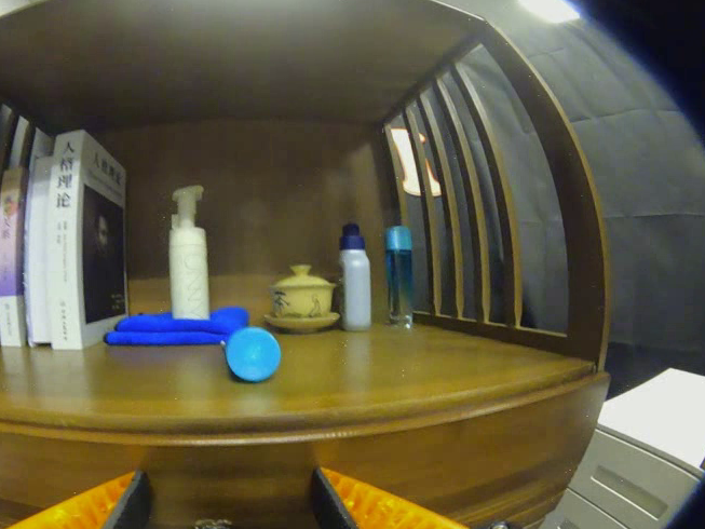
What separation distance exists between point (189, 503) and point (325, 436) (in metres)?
0.070

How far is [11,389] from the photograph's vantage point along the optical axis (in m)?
0.116

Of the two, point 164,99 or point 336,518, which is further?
point 164,99

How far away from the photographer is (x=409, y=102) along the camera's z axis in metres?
0.465

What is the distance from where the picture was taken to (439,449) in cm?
15.0

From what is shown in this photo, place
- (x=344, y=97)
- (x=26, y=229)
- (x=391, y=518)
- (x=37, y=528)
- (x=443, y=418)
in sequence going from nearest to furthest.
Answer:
(x=37, y=528), (x=391, y=518), (x=443, y=418), (x=26, y=229), (x=344, y=97)

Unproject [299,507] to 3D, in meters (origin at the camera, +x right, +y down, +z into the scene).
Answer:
(-0.014, 0.122, 0.122)

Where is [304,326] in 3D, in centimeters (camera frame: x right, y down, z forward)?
(-5.0, 7.6, 37.4)

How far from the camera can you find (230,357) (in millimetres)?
185

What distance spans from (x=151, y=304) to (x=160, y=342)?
172 millimetres

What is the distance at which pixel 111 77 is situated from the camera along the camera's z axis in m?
0.299

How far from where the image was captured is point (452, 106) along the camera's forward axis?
0.376 meters

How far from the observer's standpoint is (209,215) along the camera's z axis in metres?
0.466

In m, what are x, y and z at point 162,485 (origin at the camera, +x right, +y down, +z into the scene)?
(-0.073, 0.105, 0.104)

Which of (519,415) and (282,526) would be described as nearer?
(282,526)

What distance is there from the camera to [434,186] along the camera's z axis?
0.451m

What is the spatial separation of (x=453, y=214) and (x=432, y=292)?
11.6 cm

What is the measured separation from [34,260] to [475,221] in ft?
1.498

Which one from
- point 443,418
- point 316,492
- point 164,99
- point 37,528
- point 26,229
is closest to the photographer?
point 37,528

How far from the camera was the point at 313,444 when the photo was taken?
0.424 feet

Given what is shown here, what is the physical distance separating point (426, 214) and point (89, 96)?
1.540ft

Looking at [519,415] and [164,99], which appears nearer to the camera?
[519,415]

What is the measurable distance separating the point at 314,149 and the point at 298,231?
156 mm
